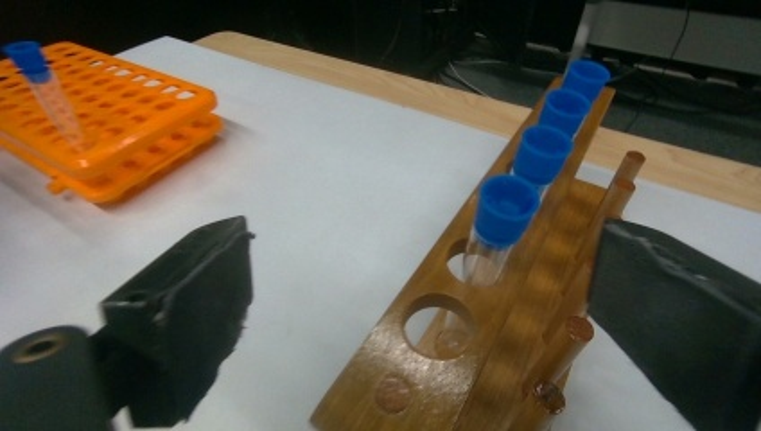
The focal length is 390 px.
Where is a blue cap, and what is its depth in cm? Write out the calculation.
Position in the image: (508, 198)
Edge pixels: (493, 245), (516, 176)
Apparent span = sqrt((516 - 493)^2 + (245 - 176)^2) = 73 px
Physical span ≈ 2.1 cm
Depth = focal length * physical span / apparent span = 390 * 2.1 / 73 = 11.2 cm
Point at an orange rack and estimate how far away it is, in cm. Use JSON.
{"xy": [149, 123], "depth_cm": 29.3}
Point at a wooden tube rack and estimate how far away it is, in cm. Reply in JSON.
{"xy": [415, 387], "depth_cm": 11.0}
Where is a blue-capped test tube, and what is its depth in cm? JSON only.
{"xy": [24, 52], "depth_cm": 22.0}
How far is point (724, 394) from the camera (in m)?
0.059
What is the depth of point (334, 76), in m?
0.490
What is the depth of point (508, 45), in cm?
160.8
